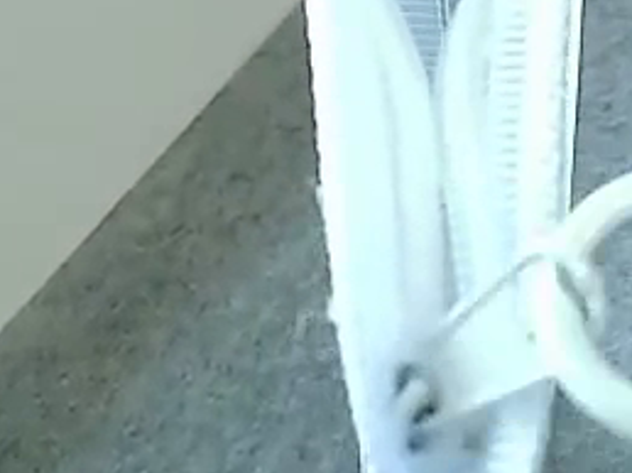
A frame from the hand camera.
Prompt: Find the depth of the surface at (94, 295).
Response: About 462 millimeters.

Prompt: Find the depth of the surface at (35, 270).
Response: About 499 millimeters.

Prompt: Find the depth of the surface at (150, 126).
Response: About 523 millimeters.

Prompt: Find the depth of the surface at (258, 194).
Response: About 453 millimeters.

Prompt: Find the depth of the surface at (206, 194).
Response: About 472 millimeters.

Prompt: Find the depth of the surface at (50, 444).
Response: About 408 millimeters.

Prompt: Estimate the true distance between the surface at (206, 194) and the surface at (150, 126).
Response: About 67 millimeters.

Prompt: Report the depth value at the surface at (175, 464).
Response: About 367 millimeters.

